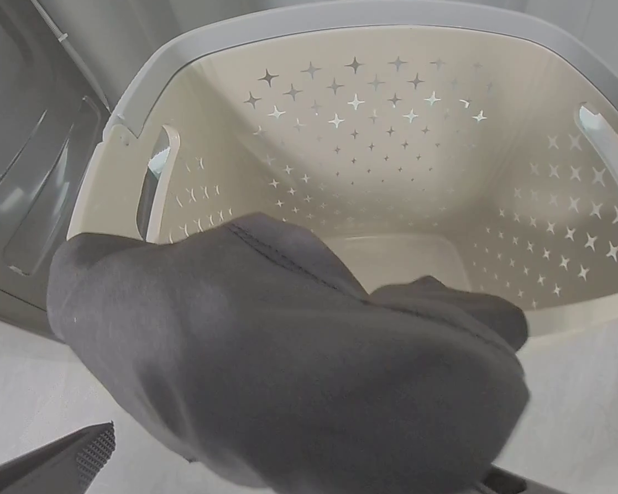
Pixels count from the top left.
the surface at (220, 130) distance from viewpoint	0.281m
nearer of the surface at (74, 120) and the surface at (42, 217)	The surface at (42, 217)
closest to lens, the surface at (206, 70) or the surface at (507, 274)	The surface at (206, 70)
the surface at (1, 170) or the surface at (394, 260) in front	The surface at (1, 170)
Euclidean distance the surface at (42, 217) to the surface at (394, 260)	0.504m
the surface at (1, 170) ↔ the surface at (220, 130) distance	0.248m
